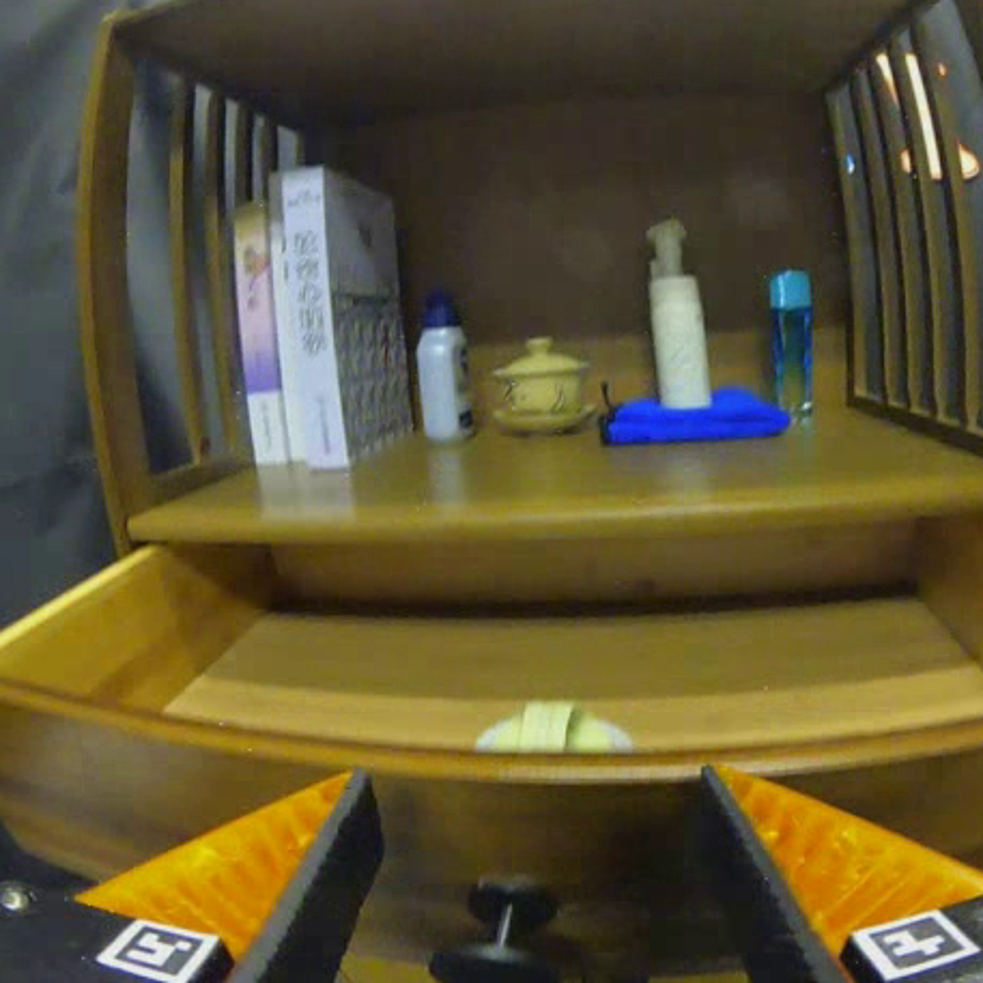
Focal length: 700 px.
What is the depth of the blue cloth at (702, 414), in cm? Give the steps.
Physical size ≈ 13.2 cm
Opposite edges: (609, 418), (783, 411)
Apparent size = √((783 − 609)² + (418 − 411)²) = 174 px
Depth = focal length × physical size / apparent size = 700 × 13.2 / 174 = 53.1 cm
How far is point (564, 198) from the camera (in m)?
0.627
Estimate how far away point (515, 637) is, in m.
0.443
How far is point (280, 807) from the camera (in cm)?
12.3
